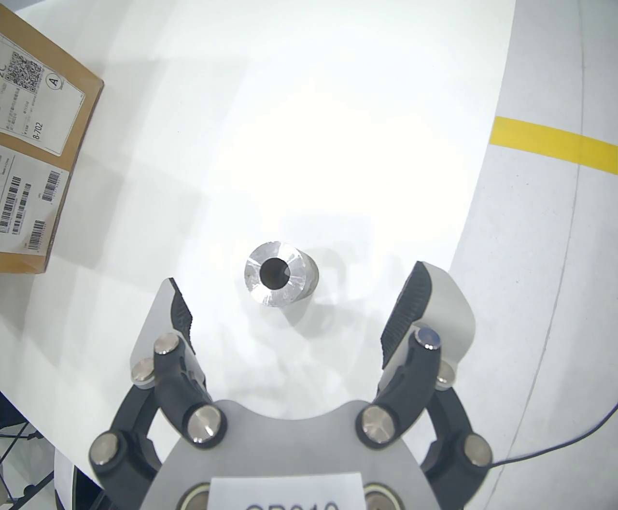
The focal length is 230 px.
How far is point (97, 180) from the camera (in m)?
0.236
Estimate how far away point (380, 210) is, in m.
0.165
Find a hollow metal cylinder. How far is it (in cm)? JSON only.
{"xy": [281, 280], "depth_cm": 14.0}
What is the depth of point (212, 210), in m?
0.199
